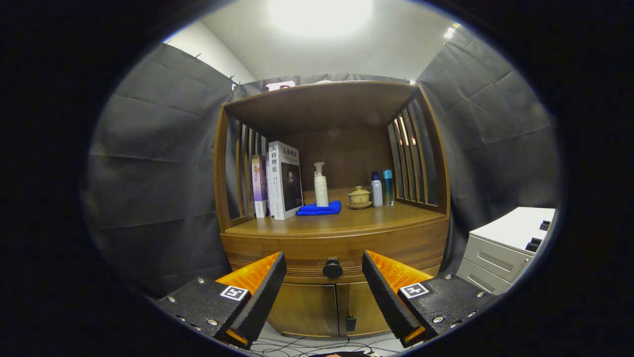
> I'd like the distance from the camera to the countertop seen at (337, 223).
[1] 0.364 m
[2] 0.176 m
1
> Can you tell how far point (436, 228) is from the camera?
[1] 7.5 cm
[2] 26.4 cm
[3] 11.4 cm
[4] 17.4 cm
2
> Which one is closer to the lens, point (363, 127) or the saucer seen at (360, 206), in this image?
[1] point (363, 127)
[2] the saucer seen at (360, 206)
2
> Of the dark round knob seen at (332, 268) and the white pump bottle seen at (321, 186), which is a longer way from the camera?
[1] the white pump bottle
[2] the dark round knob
1
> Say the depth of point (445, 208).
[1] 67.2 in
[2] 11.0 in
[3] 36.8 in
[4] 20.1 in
2
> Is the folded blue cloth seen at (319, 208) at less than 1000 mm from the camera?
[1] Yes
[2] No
1
